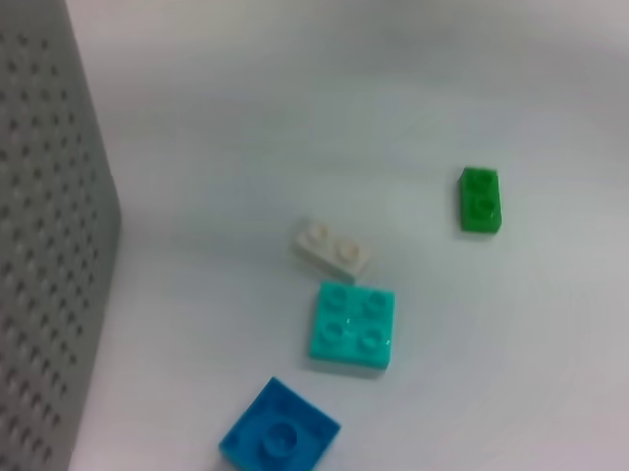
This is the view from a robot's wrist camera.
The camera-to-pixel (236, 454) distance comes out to 23.6 cm.
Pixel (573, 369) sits 27.4 cm from the camera.
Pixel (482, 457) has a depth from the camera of 25.2 cm.
